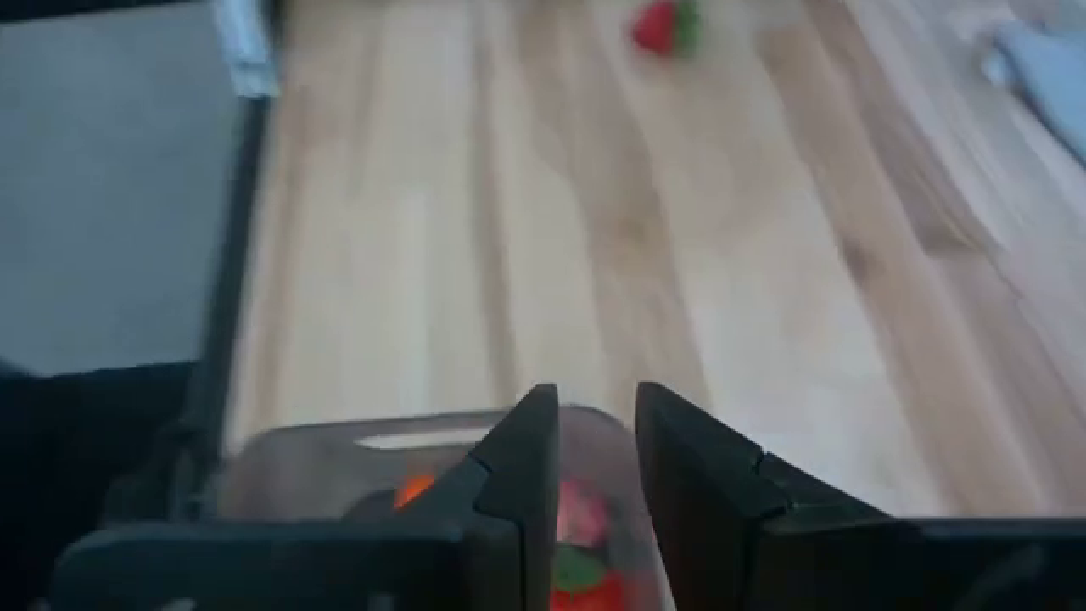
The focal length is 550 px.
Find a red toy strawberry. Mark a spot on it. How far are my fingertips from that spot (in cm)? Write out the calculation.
Where the fingertips would meet: at (598, 403), depth ≈ 10.9 cm
Red toy strawberry: at (666, 26), depth ≈ 36.5 cm
Ahead = object depth − fingertip depth = 36.5 − 10.9 = 25.6 cm
Right of the fingertips ≈ 7.0 cm
Down from the fingertips ≈ -20.7 cm
Distance = √(ahead² + right² + down²) = √(25.6² + 7.0² + (-20.7)²) = 33.7 cm
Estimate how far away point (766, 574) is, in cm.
5.7
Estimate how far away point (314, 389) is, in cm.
27.1
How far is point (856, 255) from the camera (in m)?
0.289
